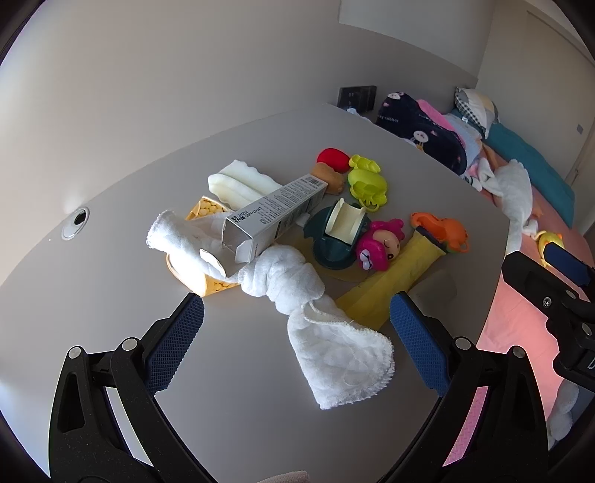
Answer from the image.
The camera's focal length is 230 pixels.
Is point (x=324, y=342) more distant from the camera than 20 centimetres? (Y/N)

N

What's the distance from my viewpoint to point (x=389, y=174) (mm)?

about 324 millimetres

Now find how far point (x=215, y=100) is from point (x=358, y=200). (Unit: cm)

about 28.8 centimetres

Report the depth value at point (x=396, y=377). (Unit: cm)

about 15.7 centimetres

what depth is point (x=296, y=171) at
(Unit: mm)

about 309 millimetres

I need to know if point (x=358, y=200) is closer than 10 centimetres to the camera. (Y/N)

N

